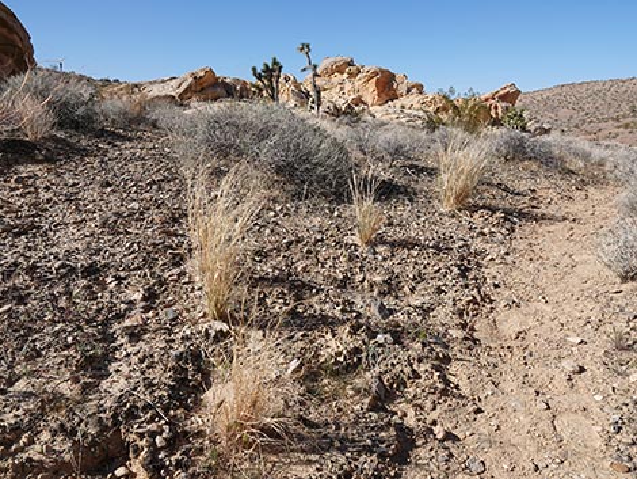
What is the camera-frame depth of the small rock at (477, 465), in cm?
210.2
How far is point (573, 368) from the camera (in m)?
2.701
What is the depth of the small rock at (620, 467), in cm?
203.9
